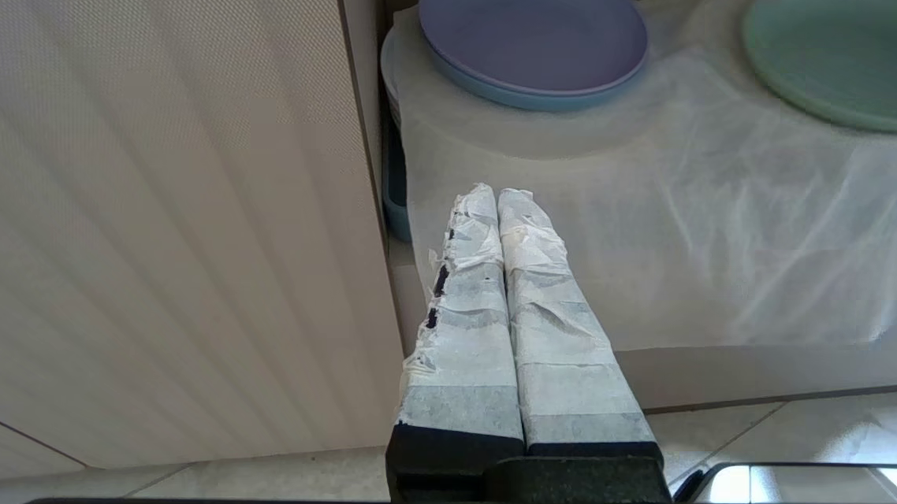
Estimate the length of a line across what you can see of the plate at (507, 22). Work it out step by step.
Physical span ≈ 19.6 cm
Edges: (419, 13), (647, 37)
Span in pixels = sqrt((647 - 419)^2 + (37 - 13)^2) = 229 px
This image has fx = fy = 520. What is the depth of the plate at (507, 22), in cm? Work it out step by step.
Distance = focal length * physical span / span in pixels = 520 * 19.6 / 229 = 44.5 cm
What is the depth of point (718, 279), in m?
0.408
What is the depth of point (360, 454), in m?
0.721
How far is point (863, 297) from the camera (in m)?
0.438
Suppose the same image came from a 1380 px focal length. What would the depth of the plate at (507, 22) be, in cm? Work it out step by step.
Distance = focal length * physical span / span in pixels = 1380 * 19.6 / 229 = 118.1 cm
